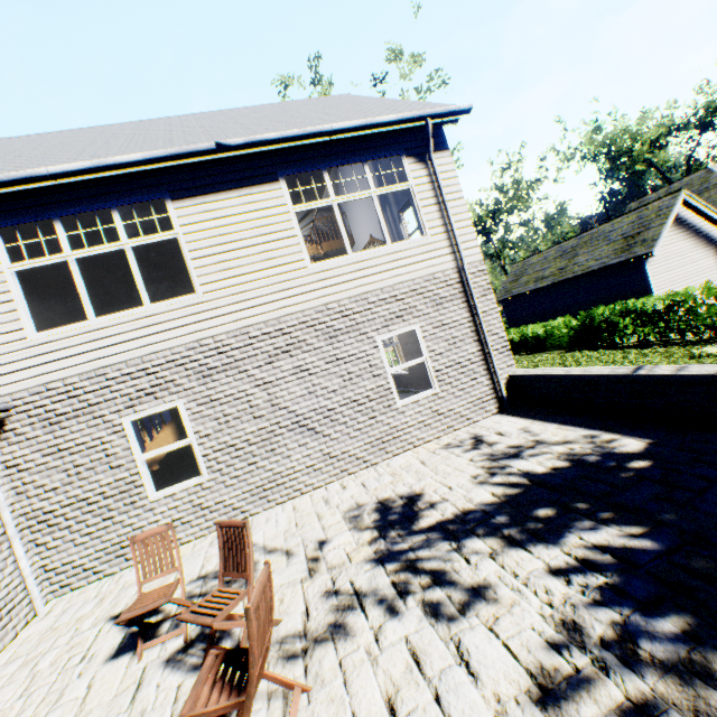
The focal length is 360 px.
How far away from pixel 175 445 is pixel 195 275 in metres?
3.21

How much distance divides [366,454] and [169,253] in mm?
8161

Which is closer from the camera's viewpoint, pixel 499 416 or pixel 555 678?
pixel 555 678

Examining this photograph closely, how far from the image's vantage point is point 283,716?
2.73 metres

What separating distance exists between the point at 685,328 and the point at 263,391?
1440cm

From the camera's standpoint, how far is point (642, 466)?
4.45 metres

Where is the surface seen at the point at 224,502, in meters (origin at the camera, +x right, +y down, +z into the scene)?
(-2.54, 2.73, 6.80)

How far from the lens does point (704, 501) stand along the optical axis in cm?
354

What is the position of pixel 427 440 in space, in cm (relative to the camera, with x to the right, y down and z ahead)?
(151, 181, 788)

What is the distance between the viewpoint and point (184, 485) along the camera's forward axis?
662 cm

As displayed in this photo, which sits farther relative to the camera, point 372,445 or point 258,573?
point 372,445

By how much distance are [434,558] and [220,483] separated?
446 cm

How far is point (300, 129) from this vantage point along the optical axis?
287 inches

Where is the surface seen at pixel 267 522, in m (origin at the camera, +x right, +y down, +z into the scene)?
(-1.63, 2.92, 6.39)

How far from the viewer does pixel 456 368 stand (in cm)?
813

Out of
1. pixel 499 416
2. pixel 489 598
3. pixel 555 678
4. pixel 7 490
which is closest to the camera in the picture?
pixel 555 678

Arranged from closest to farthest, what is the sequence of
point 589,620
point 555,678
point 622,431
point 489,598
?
point 555,678 < point 589,620 < point 489,598 < point 622,431

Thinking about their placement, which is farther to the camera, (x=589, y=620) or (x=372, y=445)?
(x=372, y=445)

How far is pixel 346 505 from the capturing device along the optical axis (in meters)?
6.03

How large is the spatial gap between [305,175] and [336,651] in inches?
347

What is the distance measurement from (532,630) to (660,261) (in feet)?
64.8

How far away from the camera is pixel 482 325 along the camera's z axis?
820 cm

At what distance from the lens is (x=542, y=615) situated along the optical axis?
2875 millimetres
